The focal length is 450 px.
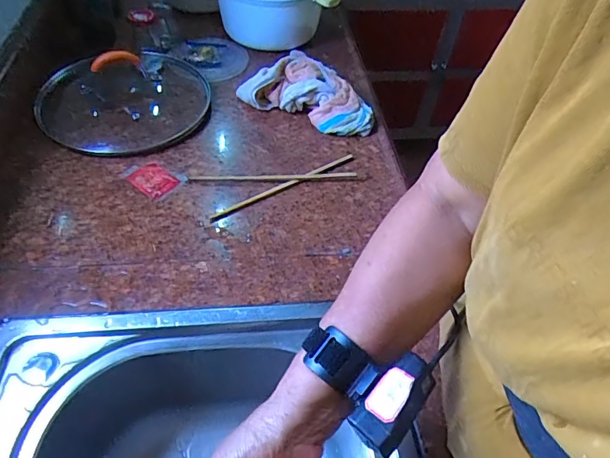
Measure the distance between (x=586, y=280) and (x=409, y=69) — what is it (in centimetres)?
146.3

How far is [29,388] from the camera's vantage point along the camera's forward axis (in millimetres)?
434

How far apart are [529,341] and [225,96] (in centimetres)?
65.8

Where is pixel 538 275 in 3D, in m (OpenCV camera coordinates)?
(0.113, 0.023, 0.220)

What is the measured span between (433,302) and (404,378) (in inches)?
2.43

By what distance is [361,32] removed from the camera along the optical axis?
4.387 feet

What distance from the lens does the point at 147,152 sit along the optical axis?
65.0 cm

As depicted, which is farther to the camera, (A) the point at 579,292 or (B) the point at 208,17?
(B) the point at 208,17

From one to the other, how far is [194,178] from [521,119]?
472 mm

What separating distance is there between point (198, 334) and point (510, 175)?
360mm

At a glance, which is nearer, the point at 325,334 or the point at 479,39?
the point at 325,334

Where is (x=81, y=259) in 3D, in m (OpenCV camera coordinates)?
(-0.265, 0.036, 0.525)

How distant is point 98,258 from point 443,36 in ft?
4.647

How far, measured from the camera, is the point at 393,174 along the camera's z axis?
654mm

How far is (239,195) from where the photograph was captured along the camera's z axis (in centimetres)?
61.3

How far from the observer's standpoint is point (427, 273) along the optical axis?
0.337 m

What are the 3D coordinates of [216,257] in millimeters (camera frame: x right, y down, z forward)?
(-107, 34, 539)

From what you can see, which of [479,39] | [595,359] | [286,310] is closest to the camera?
[595,359]

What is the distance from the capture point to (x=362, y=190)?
0.635 m

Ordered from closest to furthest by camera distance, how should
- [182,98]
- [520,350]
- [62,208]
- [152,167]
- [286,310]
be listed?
[520,350] < [286,310] < [62,208] < [152,167] < [182,98]

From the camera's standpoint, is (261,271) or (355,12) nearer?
(261,271)

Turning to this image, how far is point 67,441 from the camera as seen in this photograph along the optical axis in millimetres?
466

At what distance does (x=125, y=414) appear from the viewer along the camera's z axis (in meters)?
0.509
